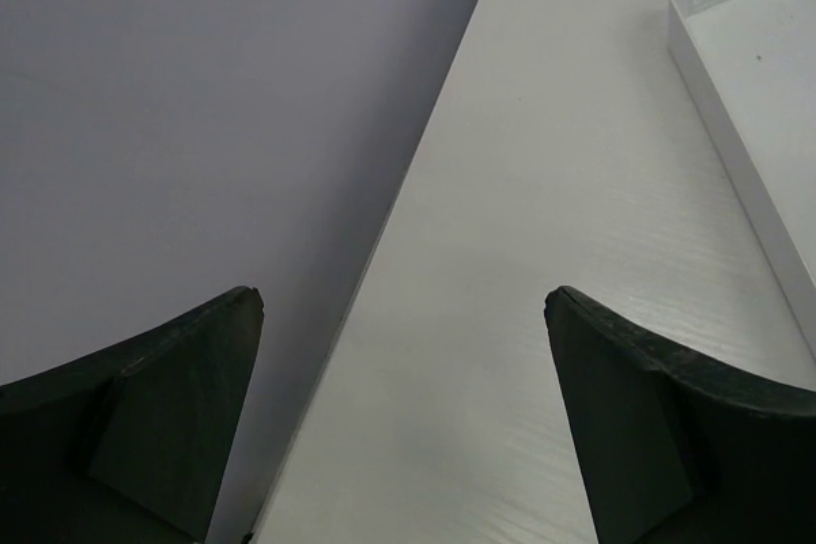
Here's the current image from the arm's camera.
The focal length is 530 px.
How far does the hand have to reach forward to get level with the tray at (760, 41)? Report lengths in cm.

14

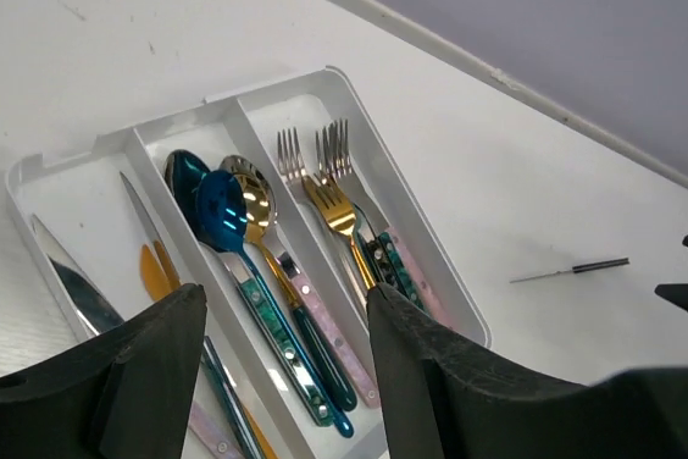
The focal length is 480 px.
How far does the hand have to reach forward to get level with the tray at (75, 192)? Report lengths in cm.

13

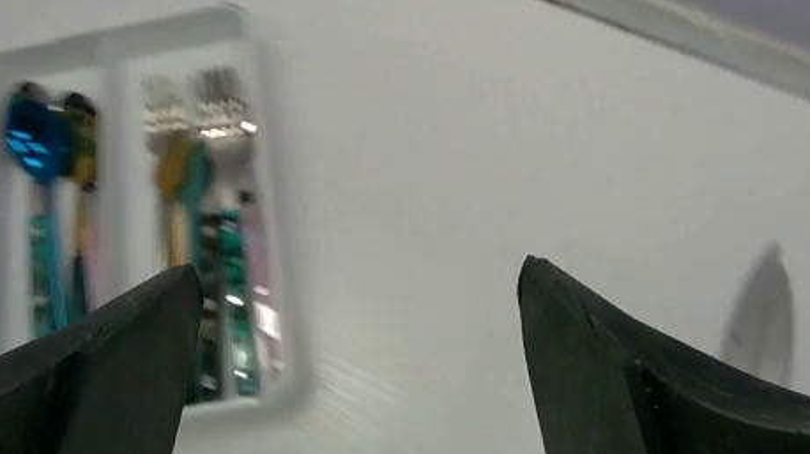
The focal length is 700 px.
How far does the hand have to reach forward to get level with the blue spoon at (36, 133)? Report lengths in cm.

23

